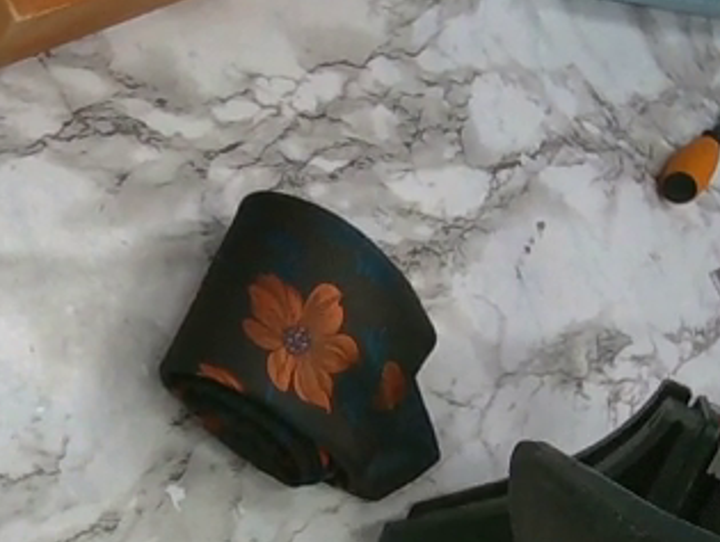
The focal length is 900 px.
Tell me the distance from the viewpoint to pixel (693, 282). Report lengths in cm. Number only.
60.6
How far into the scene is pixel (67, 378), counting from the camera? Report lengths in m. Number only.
0.279
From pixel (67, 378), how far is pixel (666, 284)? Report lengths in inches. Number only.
16.3
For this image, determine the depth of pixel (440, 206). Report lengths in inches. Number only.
17.1
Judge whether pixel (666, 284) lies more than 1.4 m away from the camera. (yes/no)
no
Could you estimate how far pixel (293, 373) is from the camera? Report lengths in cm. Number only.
27.7
